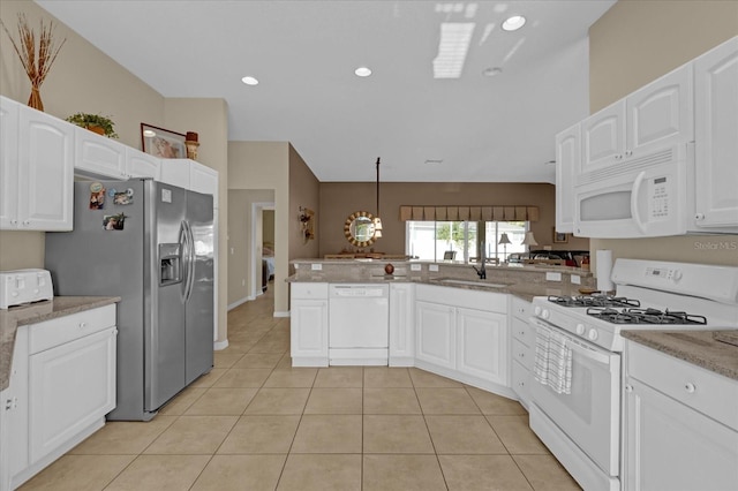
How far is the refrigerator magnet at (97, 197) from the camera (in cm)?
237.7
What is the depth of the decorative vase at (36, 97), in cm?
220.5
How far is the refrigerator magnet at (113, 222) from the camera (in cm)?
238.1
